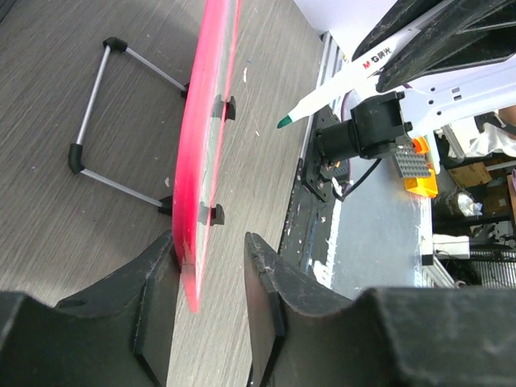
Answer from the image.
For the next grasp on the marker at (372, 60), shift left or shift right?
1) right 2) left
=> 1
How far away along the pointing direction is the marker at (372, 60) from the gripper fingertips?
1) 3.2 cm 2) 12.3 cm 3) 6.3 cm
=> 3
